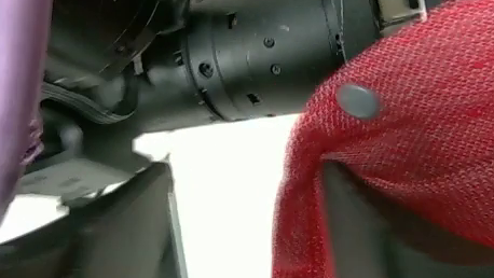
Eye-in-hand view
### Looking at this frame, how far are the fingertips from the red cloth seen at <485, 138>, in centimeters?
7.7 cm

